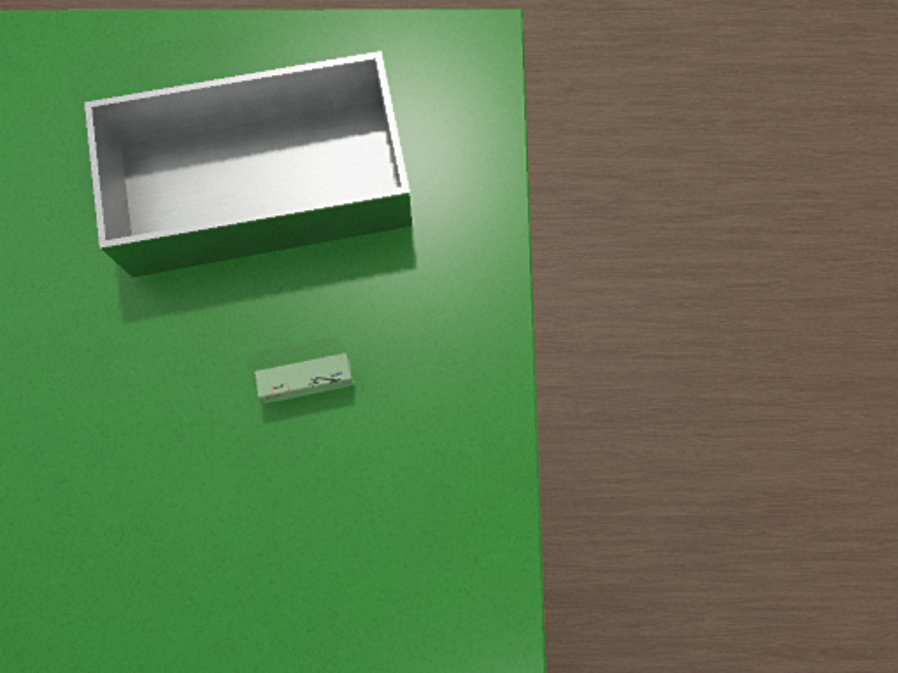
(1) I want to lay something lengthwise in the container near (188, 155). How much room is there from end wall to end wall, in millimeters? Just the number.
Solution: 199
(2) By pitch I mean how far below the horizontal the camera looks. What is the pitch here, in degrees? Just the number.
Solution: 75
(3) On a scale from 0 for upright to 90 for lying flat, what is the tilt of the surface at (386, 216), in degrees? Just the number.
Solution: 0
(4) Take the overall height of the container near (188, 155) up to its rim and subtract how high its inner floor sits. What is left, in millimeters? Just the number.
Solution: 57
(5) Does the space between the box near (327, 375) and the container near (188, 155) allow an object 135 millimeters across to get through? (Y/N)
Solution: N
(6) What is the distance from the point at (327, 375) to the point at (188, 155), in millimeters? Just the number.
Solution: 208
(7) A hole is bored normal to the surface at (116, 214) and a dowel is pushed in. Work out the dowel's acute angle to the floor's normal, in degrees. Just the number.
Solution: 90
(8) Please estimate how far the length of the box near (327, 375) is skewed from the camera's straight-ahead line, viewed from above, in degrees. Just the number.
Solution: 76
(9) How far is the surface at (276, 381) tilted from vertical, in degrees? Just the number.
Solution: 90
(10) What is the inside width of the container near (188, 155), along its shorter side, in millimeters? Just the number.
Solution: 100
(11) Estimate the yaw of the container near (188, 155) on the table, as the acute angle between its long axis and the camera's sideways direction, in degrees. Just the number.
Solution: 11
